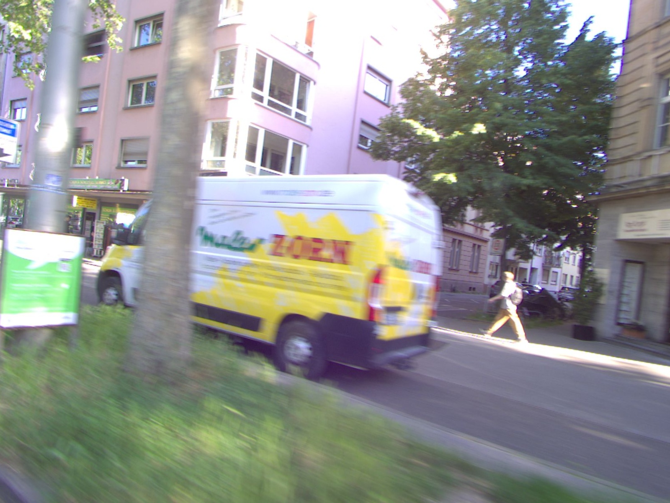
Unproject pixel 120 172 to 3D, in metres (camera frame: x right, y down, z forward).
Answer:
(-10.51, -3.73, 20.15)

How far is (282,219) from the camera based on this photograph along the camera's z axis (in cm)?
521

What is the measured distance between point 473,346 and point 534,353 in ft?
4.65

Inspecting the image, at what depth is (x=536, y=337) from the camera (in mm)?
11972

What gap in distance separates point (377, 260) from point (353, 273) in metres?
0.32

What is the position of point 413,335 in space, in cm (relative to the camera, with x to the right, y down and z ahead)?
(104, 107, 549)

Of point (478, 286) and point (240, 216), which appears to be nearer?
point (240, 216)

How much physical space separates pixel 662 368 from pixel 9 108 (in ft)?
114

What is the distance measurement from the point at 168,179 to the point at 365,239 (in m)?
2.09

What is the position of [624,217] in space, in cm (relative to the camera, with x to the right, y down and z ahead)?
(831, -93, 1204)

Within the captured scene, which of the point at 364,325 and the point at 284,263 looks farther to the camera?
the point at 284,263

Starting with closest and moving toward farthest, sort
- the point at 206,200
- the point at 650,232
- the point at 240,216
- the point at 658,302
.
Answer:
the point at 240,216 < the point at 206,200 < the point at 650,232 < the point at 658,302

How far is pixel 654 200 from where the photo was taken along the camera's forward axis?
11204 millimetres

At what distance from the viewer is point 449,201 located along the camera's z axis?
1568 cm

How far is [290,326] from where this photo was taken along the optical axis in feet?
17.2

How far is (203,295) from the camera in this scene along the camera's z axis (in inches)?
226

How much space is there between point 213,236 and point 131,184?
638 inches

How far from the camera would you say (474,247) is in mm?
33663

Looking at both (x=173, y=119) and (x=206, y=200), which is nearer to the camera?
(x=173, y=119)

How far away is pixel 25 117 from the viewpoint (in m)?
25.2

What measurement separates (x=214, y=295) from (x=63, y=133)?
101 inches

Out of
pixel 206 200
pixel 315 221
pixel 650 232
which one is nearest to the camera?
pixel 315 221

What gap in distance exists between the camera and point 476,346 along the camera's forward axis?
30.8 ft
